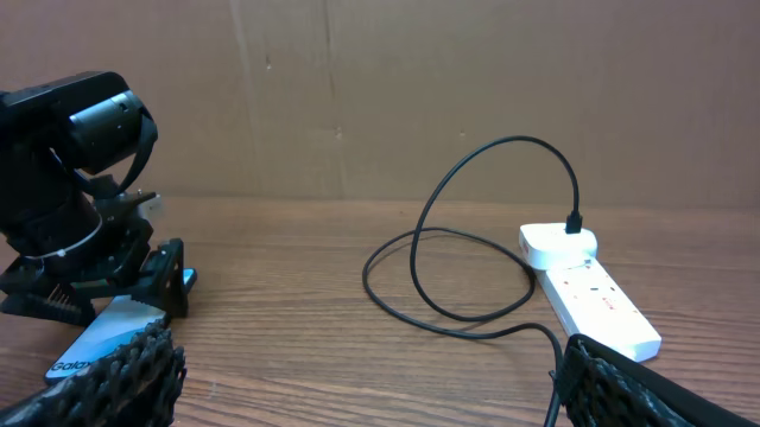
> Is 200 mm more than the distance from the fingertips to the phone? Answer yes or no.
No
